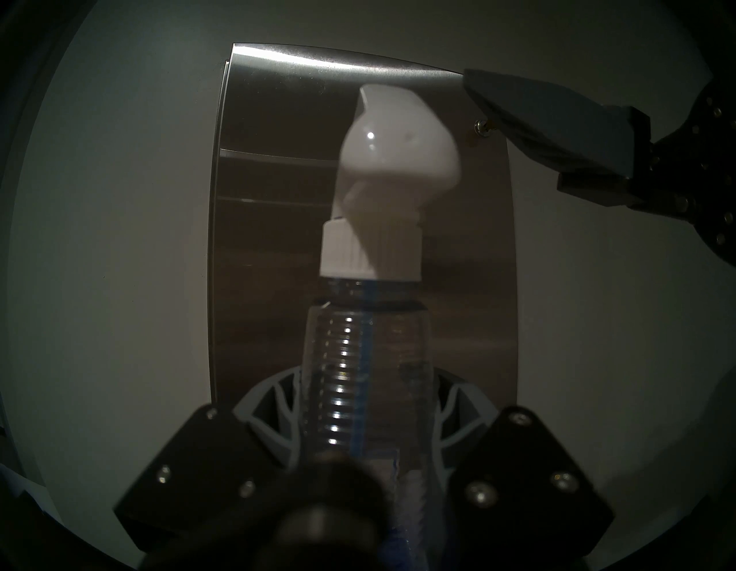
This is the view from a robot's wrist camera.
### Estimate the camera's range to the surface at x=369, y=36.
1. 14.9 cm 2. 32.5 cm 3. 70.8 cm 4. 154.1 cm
2

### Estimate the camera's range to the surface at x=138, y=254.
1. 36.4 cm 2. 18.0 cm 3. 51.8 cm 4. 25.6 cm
4

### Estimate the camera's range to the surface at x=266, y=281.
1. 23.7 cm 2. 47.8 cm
1

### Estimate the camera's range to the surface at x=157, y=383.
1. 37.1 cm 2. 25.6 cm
2

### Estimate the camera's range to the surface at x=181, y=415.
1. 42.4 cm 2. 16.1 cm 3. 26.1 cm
3

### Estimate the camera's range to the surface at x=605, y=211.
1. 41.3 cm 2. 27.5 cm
1

